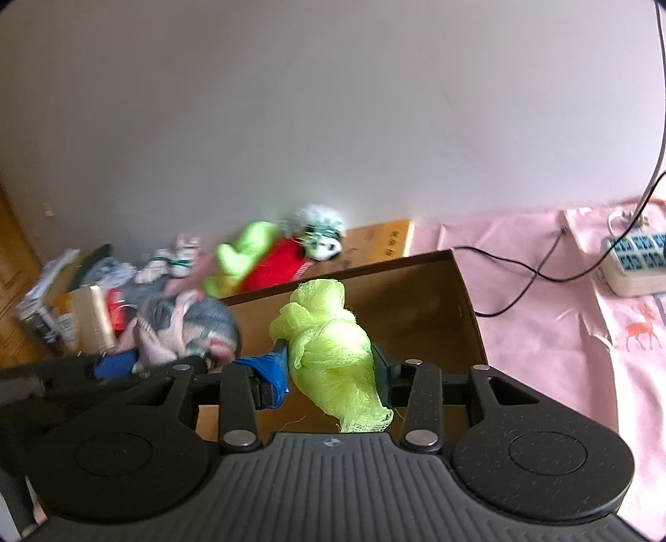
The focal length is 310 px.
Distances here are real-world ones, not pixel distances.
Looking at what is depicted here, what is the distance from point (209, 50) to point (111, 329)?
67.9 cm

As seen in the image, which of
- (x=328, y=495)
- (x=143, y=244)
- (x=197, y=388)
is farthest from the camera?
(x=143, y=244)

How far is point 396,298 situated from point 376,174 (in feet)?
0.910

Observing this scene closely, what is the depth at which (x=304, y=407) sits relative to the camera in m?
0.324

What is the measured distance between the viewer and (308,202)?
607 millimetres

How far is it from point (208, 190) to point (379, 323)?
20.72 inches

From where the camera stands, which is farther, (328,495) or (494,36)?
(494,36)

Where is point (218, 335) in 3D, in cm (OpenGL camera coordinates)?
(-6.9, -3.8, -17.6)

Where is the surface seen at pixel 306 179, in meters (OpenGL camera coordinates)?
(-0.050, 0.177, -0.576)

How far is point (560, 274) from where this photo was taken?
0.332 m

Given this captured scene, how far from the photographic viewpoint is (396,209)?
1.828 ft

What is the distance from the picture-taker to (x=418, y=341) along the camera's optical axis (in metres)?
0.350

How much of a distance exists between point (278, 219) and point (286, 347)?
554mm

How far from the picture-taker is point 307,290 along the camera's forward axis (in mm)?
162

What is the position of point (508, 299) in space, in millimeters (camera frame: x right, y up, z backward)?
(220, -35, -346)

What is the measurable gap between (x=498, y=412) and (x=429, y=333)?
1.000 ft

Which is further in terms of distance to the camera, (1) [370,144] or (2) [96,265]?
(2) [96,265]

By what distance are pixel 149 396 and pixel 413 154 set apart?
50.8 centimetres

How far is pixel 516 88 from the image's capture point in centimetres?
35.1

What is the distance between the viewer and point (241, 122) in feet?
1.756

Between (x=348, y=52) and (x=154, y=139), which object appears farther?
(x=154, y=139)

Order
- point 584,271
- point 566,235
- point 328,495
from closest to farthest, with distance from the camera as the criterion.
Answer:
point 328,495 < point 584,271 < point 566,235

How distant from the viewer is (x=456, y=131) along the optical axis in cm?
43.3
